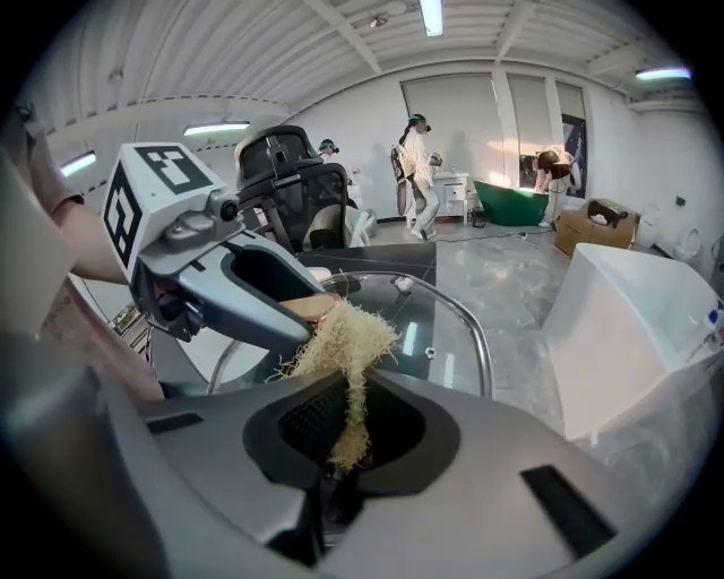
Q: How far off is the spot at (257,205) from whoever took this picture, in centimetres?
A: 37.3
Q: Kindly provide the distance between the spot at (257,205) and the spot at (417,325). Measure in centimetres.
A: 45.3
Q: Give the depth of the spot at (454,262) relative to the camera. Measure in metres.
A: 1.611
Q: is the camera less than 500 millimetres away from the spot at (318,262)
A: Yes.
